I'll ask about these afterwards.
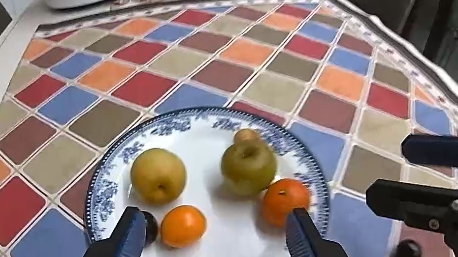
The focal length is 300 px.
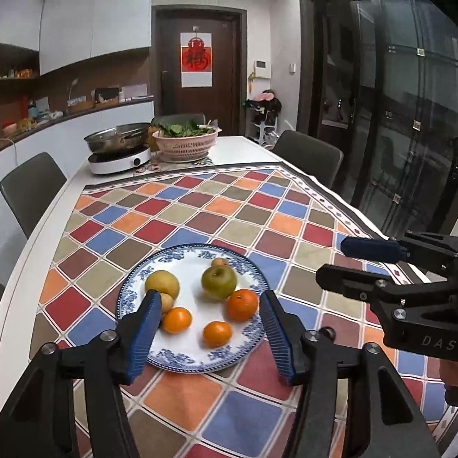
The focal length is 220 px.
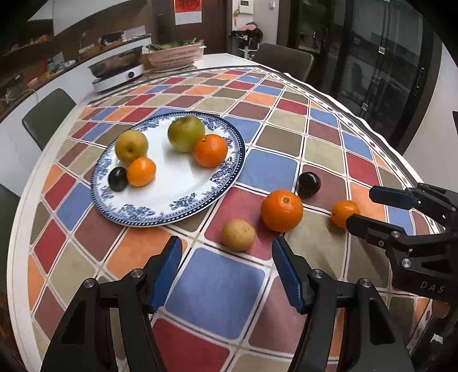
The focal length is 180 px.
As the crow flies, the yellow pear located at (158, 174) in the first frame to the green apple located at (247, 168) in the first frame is 7.2 centimeters.
